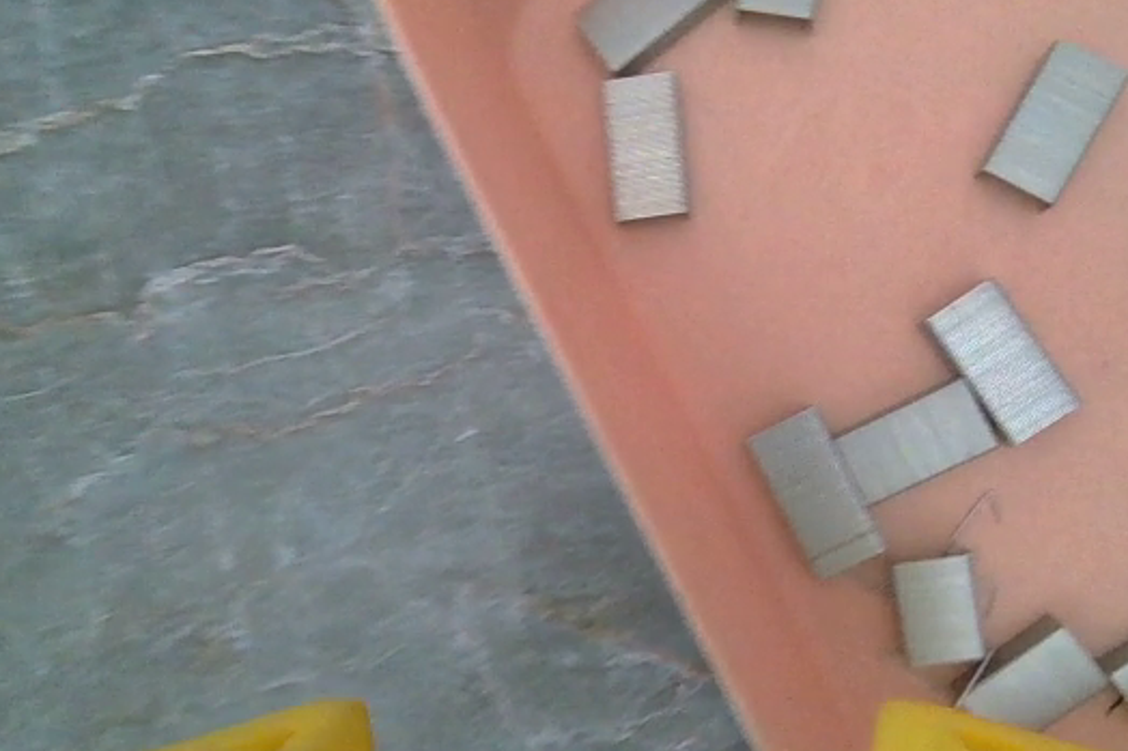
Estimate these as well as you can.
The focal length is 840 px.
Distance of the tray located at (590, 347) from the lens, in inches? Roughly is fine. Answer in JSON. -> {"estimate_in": 5}
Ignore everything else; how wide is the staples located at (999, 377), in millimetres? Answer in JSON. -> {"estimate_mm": 12}
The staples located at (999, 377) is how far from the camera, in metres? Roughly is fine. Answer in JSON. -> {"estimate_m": 0.13}
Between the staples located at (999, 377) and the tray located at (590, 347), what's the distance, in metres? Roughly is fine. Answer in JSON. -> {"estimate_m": 0.07}
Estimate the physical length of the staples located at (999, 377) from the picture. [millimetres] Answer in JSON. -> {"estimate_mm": 25}
